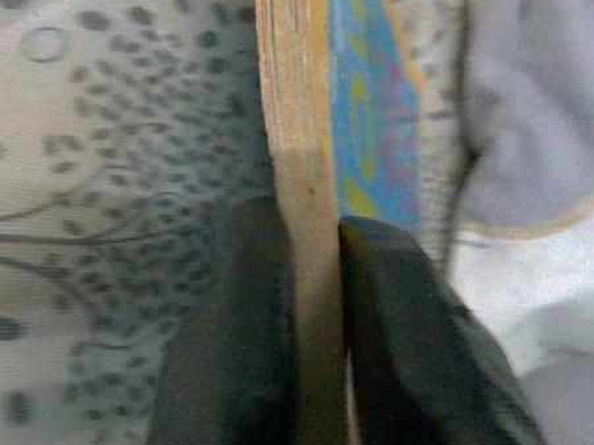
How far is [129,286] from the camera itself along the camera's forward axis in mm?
108

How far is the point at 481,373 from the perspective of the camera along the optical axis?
63 mm

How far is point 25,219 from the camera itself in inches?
3.73

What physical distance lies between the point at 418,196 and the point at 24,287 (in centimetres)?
20.1

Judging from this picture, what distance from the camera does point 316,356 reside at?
0.082 m

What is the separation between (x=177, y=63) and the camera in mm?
118

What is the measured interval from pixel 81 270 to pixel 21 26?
47 mm

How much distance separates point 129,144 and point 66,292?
3.2 centimetres

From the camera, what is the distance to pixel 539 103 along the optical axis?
0.877 ft

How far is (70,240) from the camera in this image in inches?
3.94

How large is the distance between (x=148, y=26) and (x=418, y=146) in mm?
168

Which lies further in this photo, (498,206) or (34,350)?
(498,206)

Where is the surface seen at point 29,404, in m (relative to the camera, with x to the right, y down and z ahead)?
(-0.047, 0.032, 0.094)

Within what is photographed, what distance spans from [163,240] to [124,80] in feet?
0.113

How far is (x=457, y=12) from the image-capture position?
0.240 metres

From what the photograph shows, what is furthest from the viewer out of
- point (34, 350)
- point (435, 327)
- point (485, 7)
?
point (485, 7)

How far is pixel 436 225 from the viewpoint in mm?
267

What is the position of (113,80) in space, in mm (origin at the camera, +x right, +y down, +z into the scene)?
(-38, -29, 108)

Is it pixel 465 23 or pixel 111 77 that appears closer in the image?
pixel 111 77

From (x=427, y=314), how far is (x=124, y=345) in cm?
6.4

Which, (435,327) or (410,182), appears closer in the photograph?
(435,327)

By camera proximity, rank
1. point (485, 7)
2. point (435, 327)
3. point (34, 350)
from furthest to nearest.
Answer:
1. point (485, 7)
2. point (34, 350)
3. point (435, 327)

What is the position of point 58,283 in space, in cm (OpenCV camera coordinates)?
(-4.4, 1.1, 9.8)
